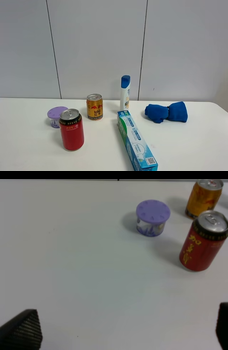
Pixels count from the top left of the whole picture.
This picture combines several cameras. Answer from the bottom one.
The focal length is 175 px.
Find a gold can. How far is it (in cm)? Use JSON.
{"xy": [205, 197], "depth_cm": 43.1}
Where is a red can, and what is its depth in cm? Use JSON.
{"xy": [203, 241], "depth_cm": 32.9}
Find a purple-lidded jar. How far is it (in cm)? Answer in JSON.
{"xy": [153, 217], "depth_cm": 41.6}
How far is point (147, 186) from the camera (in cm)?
58.9
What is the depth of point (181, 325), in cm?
32.3
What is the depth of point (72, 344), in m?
0.304
